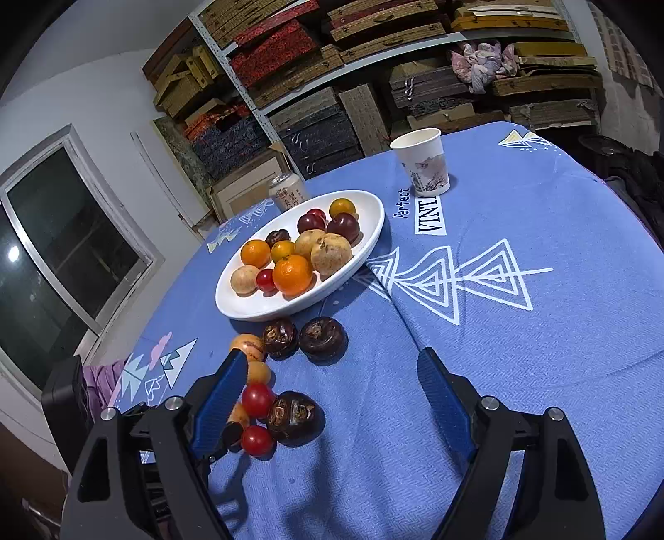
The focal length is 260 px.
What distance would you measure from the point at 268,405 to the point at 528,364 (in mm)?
199

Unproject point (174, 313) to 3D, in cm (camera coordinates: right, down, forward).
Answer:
(-33.5, 6.3, 46.4)

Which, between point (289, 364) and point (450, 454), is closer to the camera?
point (450, 454)

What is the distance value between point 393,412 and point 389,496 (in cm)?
6.1

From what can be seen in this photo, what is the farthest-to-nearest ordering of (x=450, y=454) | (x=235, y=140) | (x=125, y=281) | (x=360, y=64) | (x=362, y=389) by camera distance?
1. (x=235, y=140)
2. (x=125, y=281)
3. (x=360, y=64)
4. (x=362, y=389)
5. (x=450, y=454)

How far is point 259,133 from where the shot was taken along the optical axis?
4.250ft

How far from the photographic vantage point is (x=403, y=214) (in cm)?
32.0

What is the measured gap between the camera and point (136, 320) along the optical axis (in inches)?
43.45

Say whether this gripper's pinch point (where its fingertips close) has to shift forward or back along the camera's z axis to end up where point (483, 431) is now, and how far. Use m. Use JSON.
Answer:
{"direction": "back", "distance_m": 0.068}

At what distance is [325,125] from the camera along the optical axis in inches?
46.35

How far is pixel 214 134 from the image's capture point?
1347 millimetres

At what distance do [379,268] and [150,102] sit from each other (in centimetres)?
199.0

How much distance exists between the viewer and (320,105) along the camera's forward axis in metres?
1.102

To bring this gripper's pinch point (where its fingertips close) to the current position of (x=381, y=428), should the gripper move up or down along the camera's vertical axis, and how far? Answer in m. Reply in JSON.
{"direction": "down", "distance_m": 0.062}

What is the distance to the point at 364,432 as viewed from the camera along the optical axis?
157 mm

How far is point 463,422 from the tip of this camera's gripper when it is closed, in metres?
0.075

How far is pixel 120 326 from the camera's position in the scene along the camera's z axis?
3.308 feet

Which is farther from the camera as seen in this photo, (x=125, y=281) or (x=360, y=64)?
(x=125, y=281)

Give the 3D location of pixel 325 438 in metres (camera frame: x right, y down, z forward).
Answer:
(-0.006, 0.115, 0.166)

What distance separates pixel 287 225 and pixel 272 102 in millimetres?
1133

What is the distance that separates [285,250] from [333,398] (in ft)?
0.644

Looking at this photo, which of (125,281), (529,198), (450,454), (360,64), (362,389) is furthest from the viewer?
(125,281)

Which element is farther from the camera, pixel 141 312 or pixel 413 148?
pixel 141 312

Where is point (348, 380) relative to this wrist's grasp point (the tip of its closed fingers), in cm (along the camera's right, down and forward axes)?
(1.1, 4.1, 6.5)

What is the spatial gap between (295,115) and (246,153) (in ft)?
1.425

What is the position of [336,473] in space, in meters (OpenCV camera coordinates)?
(0.002, 0.131, 0.141)

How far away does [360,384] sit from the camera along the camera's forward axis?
0.187 metres
